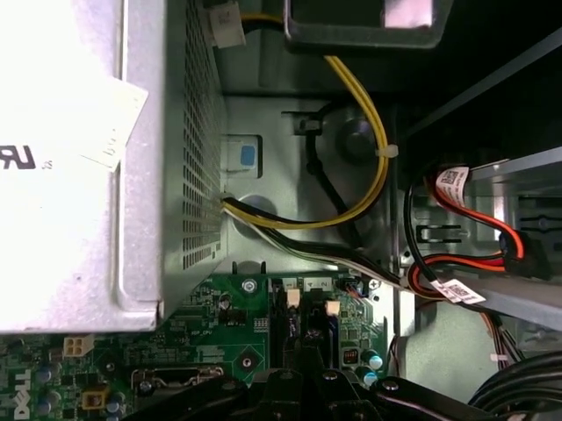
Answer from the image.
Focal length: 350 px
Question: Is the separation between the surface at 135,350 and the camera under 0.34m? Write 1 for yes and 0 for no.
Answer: 1

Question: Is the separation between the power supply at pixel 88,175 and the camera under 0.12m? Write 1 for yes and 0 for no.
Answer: 1

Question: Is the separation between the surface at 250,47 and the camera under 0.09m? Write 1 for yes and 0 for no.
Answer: 0

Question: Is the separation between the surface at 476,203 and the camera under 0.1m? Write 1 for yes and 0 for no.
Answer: 0

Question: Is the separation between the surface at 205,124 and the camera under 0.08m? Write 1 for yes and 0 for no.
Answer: 0

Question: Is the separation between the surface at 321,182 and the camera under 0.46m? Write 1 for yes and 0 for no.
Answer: 1

